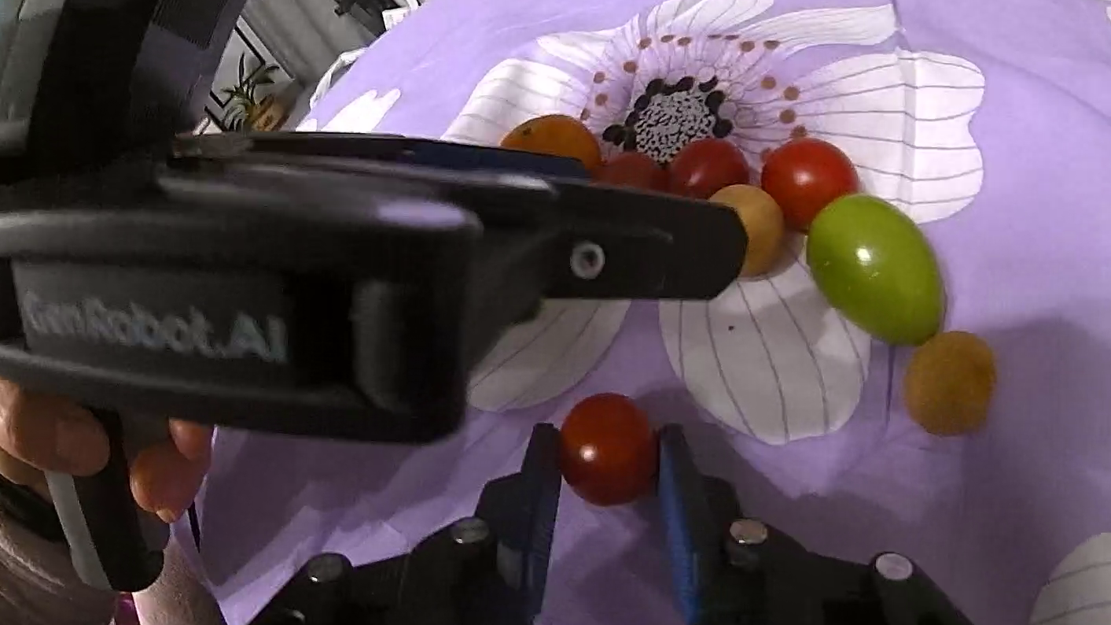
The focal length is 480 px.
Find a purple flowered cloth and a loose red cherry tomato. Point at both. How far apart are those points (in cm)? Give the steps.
Purple flowered cloth: pixel (965, 1), depth ≈ 18.3 cm
Loose red cherry tomato: pixel (608, 448), depth ≈ 10.8 cm
Difference in the image plane ≈ 30.5 cm
Depth difference = 18.3 - 10.8 = 7.5 cm
Straight-line distance = √(difference in the image plane² + depth difference²) = √(30.5² + 7.5²) = 31.4 cm
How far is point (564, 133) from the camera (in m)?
0.167
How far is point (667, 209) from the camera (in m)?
0.079
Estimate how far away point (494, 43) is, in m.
0.288
